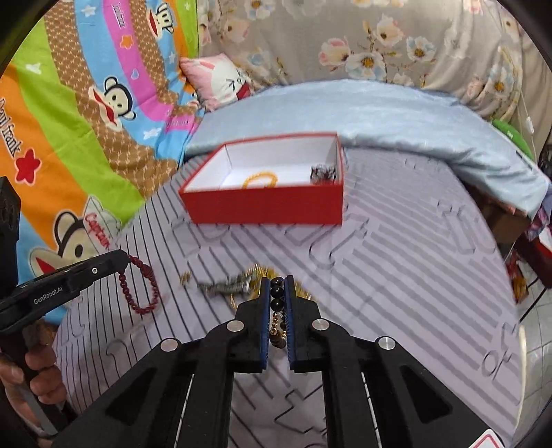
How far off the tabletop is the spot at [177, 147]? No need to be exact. About 42 millimetres
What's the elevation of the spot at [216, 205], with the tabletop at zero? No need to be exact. About 37 millimetres
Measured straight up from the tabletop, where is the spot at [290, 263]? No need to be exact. About 0 millimetres
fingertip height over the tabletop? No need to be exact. About 81 millimetres
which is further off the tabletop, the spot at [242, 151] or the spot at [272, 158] The spot at [242, 151]
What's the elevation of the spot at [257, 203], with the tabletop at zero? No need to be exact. About 39 millimetres
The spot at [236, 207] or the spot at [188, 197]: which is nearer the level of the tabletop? The spot at [236, 207]
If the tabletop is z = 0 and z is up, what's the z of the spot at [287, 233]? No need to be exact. About 0 millimetres
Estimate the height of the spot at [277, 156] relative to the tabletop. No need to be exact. About 20 millimetres
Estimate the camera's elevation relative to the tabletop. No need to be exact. About 197 millimetres
